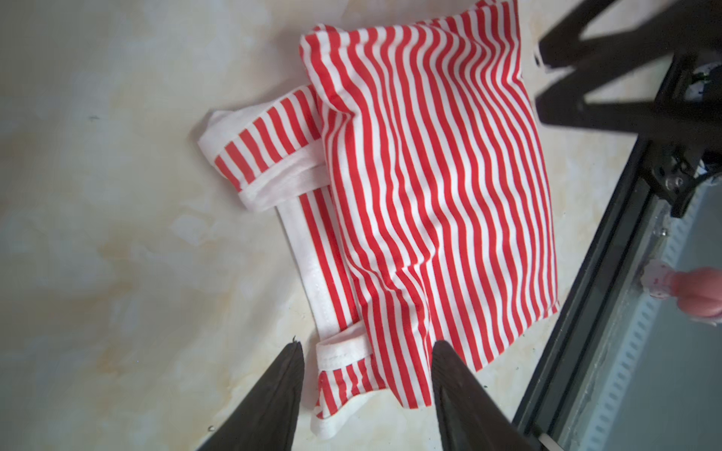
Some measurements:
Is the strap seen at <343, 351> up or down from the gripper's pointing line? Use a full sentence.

For pointing at the strap seen at <343, 351>, the required vertical shift in the gripper frame is down.

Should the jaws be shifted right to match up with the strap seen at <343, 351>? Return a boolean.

false

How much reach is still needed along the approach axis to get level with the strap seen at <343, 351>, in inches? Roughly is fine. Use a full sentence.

The axial distance from the jaws to the strap seen at <343, 351> is 2 inches.

